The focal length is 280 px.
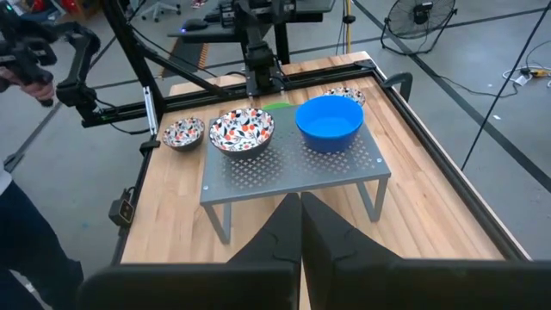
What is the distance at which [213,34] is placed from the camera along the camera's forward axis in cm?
123.6

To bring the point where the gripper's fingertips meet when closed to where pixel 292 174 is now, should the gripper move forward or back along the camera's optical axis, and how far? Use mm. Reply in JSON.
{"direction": "forward", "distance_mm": 372}

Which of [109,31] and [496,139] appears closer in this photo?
[496,139]

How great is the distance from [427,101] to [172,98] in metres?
1.98

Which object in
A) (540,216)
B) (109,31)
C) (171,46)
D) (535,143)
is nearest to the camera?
(540,216)

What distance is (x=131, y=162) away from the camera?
2.06 m

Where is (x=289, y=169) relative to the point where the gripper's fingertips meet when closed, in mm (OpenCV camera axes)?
(17, 3, 381)

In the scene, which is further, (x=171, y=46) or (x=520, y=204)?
(x=171, y=46)

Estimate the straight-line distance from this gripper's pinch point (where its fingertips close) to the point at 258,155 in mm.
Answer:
397

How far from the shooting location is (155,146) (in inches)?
32.21

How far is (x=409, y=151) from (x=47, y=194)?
231.1 cm

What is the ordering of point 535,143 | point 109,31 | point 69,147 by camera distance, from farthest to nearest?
point 109,31
point 69,147
point 535,143

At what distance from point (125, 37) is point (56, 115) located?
2.59 meters

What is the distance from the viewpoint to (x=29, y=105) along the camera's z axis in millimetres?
2902

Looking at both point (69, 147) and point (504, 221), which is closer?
point (504, 221)

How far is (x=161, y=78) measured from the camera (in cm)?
282.7

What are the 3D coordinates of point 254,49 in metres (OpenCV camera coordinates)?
(-0.057, -0.317, 0.820)

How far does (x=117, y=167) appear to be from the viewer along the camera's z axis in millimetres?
2037

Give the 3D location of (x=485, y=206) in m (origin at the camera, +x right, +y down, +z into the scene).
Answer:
(0.422, 0.098, 0.551)

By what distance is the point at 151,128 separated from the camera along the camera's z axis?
2.851 feet

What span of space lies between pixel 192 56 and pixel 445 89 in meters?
2.50

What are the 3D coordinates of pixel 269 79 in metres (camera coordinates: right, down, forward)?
(-0.013, -0.254, 0.917)

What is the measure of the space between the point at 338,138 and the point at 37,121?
322.6cm

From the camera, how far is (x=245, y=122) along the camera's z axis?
544mm

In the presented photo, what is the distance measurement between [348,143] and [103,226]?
1.72 m

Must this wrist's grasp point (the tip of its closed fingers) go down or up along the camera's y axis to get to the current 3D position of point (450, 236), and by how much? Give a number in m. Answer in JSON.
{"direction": "down", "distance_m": 0.132}

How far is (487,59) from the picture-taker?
8.099 ft
